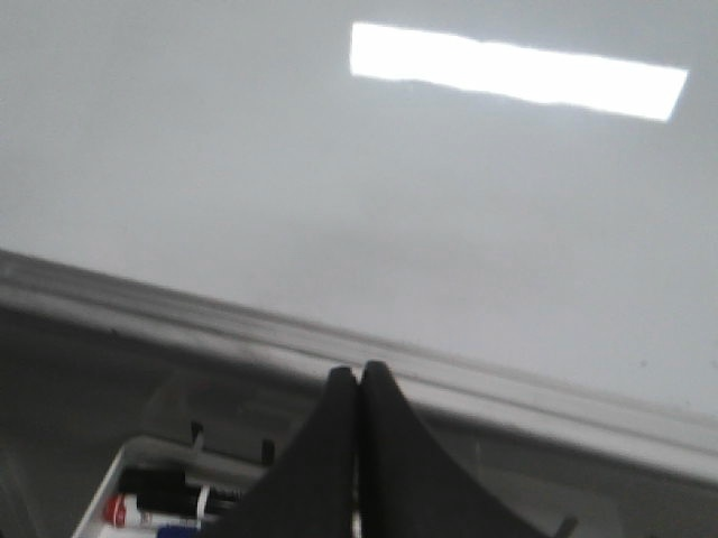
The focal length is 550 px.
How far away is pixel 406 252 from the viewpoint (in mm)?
208

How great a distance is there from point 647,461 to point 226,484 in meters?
0.217

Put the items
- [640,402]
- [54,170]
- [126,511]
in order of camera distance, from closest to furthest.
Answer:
[640,402], [54,170], [126,511]

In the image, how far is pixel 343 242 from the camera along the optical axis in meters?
0.210

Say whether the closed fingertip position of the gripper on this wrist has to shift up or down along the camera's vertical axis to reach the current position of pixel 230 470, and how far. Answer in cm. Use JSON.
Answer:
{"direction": "down", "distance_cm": 8.8}

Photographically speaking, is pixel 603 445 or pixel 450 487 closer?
pixel 450 487

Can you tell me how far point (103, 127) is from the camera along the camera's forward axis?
0.219m

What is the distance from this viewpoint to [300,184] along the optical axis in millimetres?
213

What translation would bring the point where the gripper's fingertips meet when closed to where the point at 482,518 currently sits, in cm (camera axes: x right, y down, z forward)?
(1.3, -0.1, -5.3)

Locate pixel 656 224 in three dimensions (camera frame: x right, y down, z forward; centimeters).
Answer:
(10.7, -1.2, 20.2)

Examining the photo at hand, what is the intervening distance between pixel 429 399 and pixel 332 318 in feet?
0.152

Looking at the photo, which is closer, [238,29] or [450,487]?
[450,487]

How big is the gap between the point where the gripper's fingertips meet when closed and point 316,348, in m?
0.092

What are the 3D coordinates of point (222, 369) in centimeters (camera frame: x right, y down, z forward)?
(-5.9, 4.7, 23.0)

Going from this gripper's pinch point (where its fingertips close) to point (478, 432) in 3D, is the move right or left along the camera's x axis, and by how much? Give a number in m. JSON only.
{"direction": "right", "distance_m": 0.044}

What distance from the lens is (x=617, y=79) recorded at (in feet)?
0.685

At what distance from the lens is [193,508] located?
0.294m

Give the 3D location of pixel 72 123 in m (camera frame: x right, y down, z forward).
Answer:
(-0.116, -0.053, 0.220)

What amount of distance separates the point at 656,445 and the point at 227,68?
215mm

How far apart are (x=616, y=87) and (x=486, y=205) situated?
66 millimetres

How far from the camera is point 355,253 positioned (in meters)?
0.209

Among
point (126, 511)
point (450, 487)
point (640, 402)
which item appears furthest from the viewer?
point (126, 511)

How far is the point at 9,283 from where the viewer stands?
0.700 feet

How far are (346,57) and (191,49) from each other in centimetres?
6.2

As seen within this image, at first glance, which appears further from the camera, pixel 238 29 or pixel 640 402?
pixel 238 29

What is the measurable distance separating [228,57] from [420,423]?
179mm

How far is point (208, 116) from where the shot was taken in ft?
0.712
